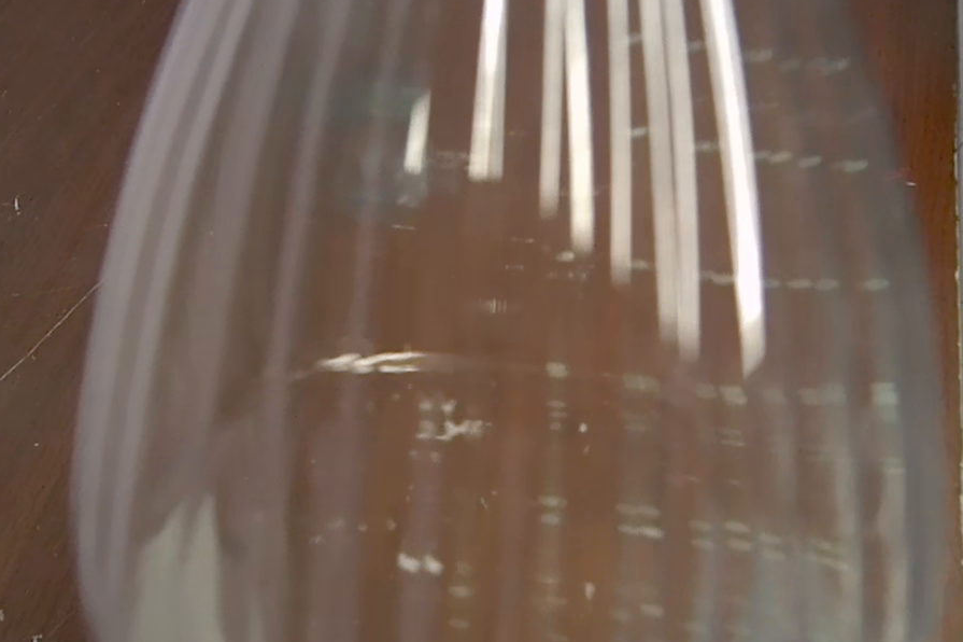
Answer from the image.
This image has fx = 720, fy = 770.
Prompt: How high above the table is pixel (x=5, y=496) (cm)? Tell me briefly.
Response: Its height is 0.0cm.

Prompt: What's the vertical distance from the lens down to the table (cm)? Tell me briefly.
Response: The camera is at 30.9cm.

